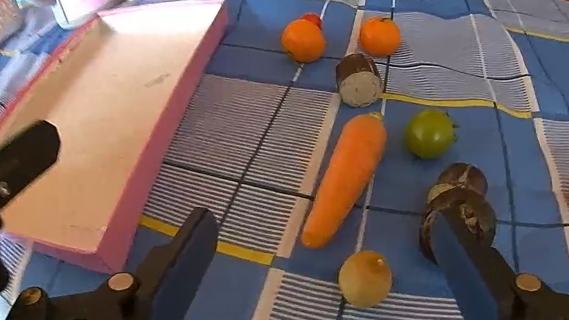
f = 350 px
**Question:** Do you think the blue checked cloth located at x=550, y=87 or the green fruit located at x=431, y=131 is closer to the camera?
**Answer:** green fruit

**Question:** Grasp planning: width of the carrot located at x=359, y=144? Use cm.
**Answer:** 2.4

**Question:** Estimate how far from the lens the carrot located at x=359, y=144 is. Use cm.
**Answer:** 20.1

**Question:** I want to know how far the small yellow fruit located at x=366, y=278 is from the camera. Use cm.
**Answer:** 14.3

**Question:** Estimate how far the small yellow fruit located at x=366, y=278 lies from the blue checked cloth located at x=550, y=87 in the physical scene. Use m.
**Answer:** 0.249

